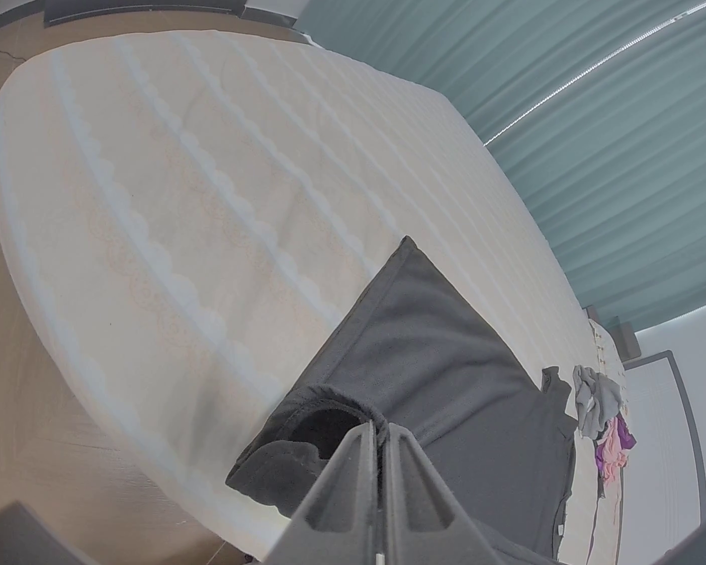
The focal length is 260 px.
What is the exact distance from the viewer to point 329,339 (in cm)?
20.2

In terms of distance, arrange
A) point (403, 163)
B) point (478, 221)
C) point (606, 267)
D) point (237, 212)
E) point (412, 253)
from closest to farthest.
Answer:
point (237, 212) → point (412, 253) → point (403, 163) → point (478, 221) → point (606, 267)

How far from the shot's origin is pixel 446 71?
1270mm

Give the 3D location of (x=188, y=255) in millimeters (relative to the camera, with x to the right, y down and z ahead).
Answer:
(-112, -19, 164)

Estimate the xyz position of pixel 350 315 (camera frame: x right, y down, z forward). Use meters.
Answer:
(-0.003, 0.028, 0.220)

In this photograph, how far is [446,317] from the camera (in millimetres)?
291

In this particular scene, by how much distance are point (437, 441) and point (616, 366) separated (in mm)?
1431

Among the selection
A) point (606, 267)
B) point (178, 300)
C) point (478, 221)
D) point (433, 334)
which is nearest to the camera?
point (178, 300)

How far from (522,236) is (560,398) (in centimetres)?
55.5

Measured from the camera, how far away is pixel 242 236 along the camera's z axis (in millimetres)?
193

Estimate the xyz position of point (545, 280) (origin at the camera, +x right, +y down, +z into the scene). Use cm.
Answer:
(65.3, -1.4, 75.1)

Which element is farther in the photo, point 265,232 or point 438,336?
point 438,336

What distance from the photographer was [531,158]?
123.9cm

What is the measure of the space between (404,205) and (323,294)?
0.202 meters

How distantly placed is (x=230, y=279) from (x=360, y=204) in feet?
0.575

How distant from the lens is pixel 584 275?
136.1 centimetres

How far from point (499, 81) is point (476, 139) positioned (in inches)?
21.72

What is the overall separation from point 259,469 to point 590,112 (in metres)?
1.862

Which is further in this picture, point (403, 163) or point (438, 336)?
point (403, 163)

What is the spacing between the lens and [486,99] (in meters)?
1.233

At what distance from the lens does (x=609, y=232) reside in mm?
1139

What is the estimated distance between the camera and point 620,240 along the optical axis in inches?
43.93

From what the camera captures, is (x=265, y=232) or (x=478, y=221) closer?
(x=265, y=232)
